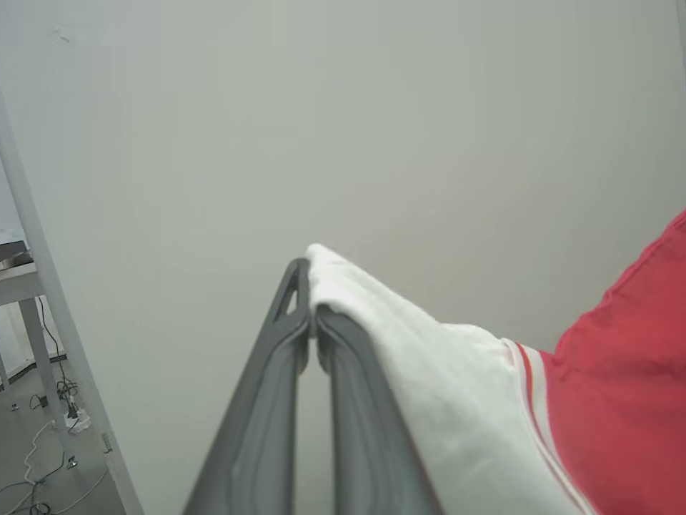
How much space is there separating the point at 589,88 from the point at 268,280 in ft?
2.01

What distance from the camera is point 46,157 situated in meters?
0.39

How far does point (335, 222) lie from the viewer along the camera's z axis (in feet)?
1.84

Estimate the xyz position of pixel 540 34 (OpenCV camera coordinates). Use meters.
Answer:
(0.310, -0.351, 0.563)

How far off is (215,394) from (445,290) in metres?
0.43

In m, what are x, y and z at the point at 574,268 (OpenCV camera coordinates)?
(0.422, 0.019, 0.687)

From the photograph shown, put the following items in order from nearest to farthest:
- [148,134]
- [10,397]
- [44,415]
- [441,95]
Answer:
[148,134], [441,95], [44,415], [10,397]

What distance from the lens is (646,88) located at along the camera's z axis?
619 millimetres

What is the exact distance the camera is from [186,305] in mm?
532

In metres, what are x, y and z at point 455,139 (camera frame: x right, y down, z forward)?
(0.177, -0.188, 0.568)

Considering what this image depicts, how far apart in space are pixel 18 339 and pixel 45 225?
2.63 meters

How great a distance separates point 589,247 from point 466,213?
25.6cm

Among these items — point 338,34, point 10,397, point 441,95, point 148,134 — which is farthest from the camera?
point 10,397

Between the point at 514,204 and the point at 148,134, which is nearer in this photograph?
the point at 148,134

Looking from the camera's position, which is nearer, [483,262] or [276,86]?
[276,86]

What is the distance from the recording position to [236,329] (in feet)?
1.82

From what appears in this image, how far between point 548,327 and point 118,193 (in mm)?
763

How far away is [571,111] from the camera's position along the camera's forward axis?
60.5cm

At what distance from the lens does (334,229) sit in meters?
0.57

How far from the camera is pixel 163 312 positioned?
20.69 inches

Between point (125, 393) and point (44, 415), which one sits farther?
point (44, 415)

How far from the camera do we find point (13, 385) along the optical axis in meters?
2.03

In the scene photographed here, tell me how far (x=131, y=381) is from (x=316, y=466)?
34.5 cm
